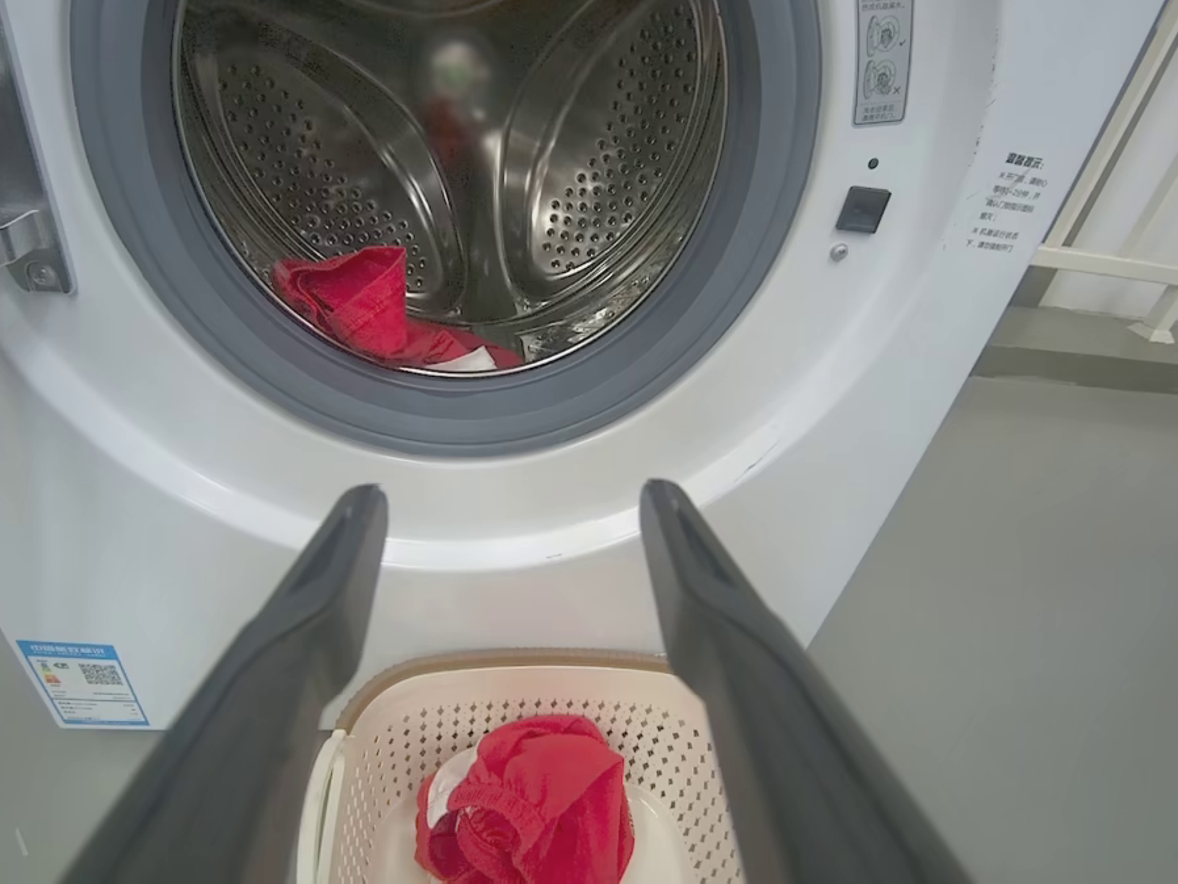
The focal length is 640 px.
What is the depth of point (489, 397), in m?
0.372
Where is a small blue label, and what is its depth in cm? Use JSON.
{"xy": [75, 669], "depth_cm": 43.2}
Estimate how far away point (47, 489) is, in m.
0.346
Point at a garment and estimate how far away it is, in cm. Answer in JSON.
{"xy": [531, 826], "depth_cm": 42.5}
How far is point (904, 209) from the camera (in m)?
0.286
